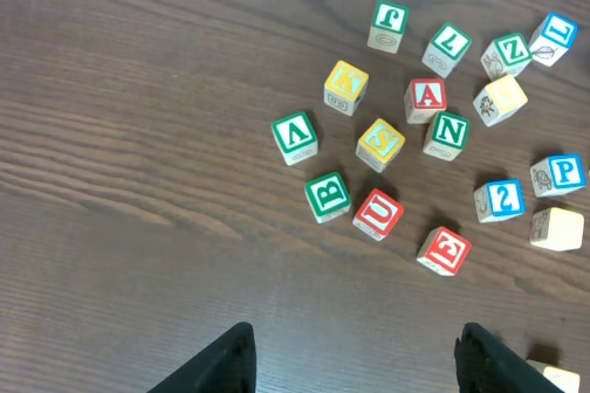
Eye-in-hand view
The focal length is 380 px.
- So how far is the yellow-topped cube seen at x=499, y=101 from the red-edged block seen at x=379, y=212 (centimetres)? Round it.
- 15 cm.
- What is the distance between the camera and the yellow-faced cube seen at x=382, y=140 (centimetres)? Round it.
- 32 cm.
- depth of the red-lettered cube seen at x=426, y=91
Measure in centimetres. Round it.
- 33 cm.
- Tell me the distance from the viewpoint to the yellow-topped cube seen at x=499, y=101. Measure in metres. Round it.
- 0.34 m.
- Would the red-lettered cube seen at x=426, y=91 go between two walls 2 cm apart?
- No.
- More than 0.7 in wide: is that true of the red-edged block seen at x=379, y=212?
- Yes.
